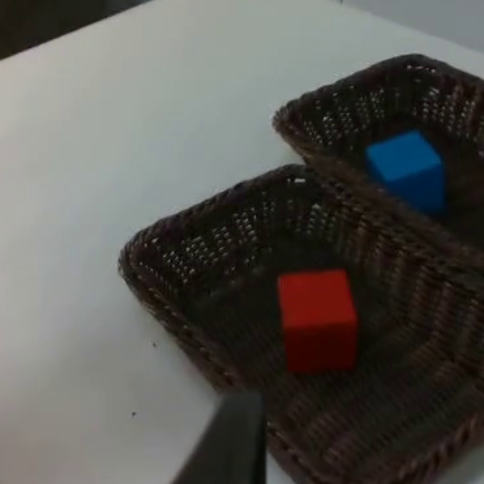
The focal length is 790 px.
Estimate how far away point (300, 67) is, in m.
0.94
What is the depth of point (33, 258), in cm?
69.8
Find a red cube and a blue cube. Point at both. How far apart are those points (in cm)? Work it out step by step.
Red cube: at (315, 298), depth: about 55.0 cm
Blue cube: at (405, 165), depth: about 66.0 cm
Gap in the image plane: about 13.0 cm
Depth gap = 66.0 - 55.0 = 11.0 cm
Straight-line distance = sqrt(gap in the image plane^2 + depth gap^2) = sqrt(13.0^2 + 11.0^2) = 17.0 cm
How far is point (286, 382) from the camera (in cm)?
55.6
